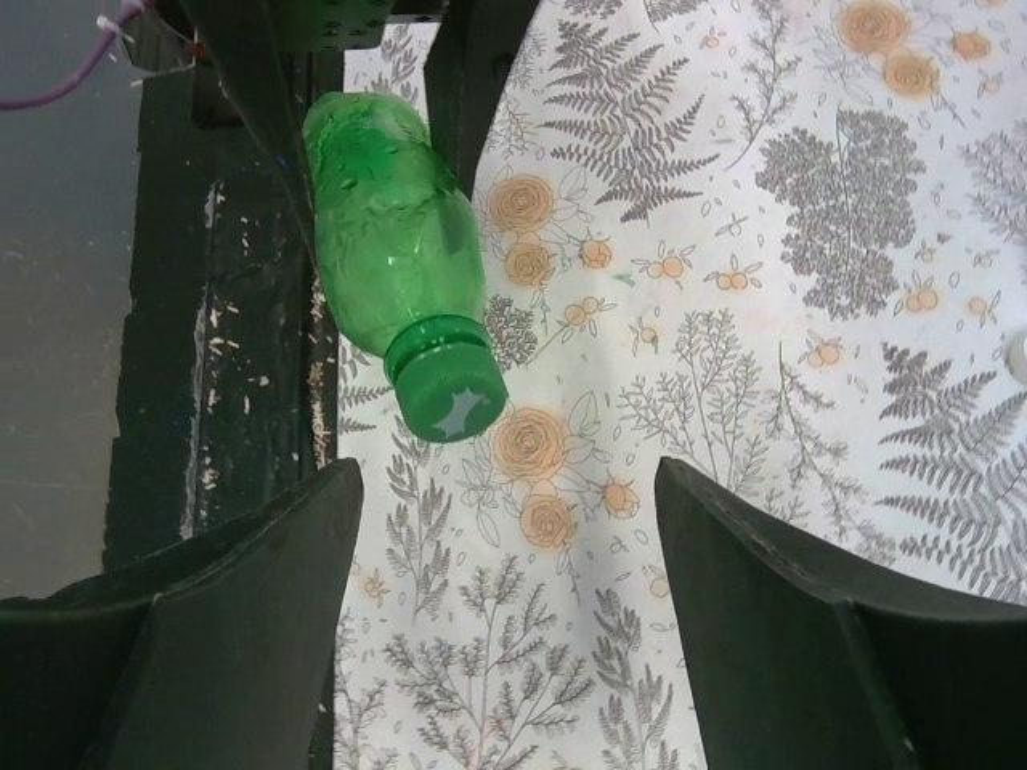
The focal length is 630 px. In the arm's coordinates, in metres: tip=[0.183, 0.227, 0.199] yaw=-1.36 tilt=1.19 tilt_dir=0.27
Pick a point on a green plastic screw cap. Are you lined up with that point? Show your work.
Green plastic screw cap: pixel (446, 376)
Going straight down, the gripper lands at: (562, 538)
Gap right in the picture: about -0.017 m
Gap up in the picture: about 0.027 m
Picture right, in the arm's axes = (cos(yaw), sin(yaw)) = (cos(-1.36), sin(-1.36)) = (0.209, -0.978)
Picture up, in the arm's axes = (-sin(yaw), cos(yaw)) = (0.978, 0.209)
Move = gap right * picture right + gap up * picture up = -0.017 * (0.209, -0.978) + 0.027 * (0.978, 0.209) = (0.023, 0.022) m
New position = tip + move = (0.183, 0.227) + (0.023, 0.022) = (0.206, 0.249) m
Distance to move = sqrt(0.023^2 + 0.022^2) = 0.032 m
Lined up (within 0.02 m)? 0.032 >= 0.02, so no
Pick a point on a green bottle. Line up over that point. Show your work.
Green bottle: pixel (393, 217)
Going straight down, the gripper lands at: (562, 538)
Gap right in the picture: about -0.037 m
Gap up in the picture: about 0.082 m
Picture right, in the arm's axes = (cos(yaw), sin(yaw)) = (cos(-1.36), sin(-1.36)) = (0.209, -0.978)
Picture up, in the arm's axes = (-sin(yaw), cos(yaw)) = (0.978, 0.209)
Move = gap right * picture right + gap up * picture up = -0.037 * (0.209, -0.978) + 0.082 * (0.978, 0.209) = (0.072, 0.053) m
New position = tip + move = (0.183, 0.227) + (0.072, 0.053) = (0.255, 0.280) m
Distance to move = sqrt(0.072^2 + 0.053^2) = 0.089 m
Lined up to begin with (within 0.02 m)? 0.089 >= 0.02, so no
